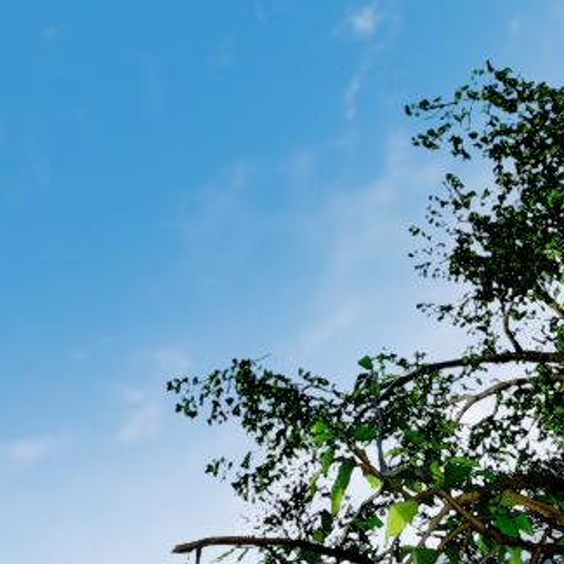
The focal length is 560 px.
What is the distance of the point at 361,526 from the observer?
3.33 metres

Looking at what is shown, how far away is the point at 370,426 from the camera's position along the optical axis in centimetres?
1927

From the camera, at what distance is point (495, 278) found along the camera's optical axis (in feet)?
48.0

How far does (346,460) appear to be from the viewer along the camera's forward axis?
2228 mm

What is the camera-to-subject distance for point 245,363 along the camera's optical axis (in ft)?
46.0

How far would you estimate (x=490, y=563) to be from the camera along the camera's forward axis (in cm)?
347

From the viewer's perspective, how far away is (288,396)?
48.5 ft

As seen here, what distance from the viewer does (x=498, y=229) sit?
12.9m

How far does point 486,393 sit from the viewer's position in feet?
60.1

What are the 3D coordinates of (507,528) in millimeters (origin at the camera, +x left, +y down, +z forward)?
(-854, 916, 2403)
